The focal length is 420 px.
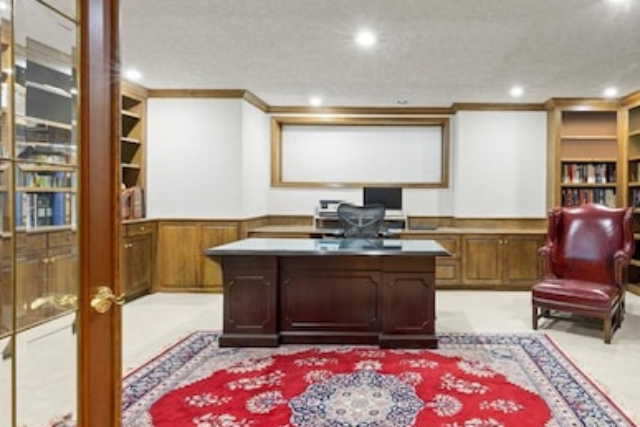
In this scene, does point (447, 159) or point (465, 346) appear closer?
point (465, 346)

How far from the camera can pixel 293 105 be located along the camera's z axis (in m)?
6.09

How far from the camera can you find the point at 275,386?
2787 mm

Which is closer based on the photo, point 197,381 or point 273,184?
point 197,381

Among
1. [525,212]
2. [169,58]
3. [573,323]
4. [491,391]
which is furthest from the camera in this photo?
[525,212]

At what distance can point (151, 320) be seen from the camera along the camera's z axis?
454cm

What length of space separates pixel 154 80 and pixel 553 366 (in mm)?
5040

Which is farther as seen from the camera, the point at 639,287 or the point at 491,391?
the point at 639,287

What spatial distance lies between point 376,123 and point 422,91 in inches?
44.0

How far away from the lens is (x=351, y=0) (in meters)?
2.80

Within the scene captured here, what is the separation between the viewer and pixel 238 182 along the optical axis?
5.56 meters

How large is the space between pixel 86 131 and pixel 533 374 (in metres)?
2.85

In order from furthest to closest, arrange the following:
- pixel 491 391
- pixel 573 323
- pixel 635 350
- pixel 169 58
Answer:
pixel 169 58
pixel 573 323
pixel 635 350
pixel 491 391

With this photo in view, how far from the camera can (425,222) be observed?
19.3 ft

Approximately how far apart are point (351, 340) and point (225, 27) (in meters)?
2.70

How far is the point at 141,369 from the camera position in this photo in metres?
3.23

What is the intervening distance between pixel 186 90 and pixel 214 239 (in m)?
1.89

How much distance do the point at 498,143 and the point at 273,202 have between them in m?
3.36

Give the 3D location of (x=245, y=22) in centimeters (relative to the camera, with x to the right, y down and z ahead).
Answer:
(-53, -147, 335)

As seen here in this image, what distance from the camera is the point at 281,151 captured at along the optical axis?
6.38 meters

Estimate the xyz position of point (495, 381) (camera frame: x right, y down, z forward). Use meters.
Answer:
(1.17, 1.11, 2.61)

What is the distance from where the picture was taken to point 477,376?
2.69m

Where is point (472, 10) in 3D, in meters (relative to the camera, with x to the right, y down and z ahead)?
(1.08, -1.43, 2.75)
